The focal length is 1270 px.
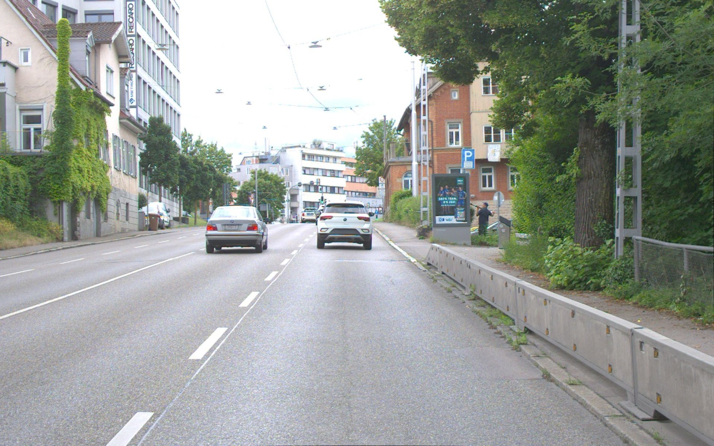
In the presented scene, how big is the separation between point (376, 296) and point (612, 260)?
12.5 ft

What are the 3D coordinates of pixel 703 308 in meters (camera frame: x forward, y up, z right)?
(15.51, -1.09, 4.25)

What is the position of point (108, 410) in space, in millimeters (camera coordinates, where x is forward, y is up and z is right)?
(9349, -1399, -1806)

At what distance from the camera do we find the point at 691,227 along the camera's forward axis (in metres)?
20.4

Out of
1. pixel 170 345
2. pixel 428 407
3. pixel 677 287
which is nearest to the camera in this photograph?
pixel 428 407

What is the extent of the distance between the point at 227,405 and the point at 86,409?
1.04 m

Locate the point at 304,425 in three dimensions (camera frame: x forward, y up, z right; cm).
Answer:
(870, -140, -34)

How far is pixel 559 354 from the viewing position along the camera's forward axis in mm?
12434

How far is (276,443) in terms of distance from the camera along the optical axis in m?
8.03

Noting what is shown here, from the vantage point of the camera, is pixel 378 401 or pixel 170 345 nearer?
pixel 378 401

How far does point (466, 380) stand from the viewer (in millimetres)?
11128

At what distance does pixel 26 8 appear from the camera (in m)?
58.6

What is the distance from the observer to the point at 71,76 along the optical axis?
58640 mm

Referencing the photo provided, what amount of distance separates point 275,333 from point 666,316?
4823 mm

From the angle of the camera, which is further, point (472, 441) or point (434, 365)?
point (434, 365)

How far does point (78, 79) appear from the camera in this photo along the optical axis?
177 feet

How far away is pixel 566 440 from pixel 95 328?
26.5 feet

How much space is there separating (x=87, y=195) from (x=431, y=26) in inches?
1387

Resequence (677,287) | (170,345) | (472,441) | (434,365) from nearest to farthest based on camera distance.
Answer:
(472,441) < (434,365) < (170,345) < (677,287)

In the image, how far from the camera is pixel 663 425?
831cm

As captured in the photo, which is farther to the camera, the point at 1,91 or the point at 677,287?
the point at 1,91

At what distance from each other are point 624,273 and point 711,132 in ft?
10.9

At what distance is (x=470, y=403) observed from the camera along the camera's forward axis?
9.71 meters
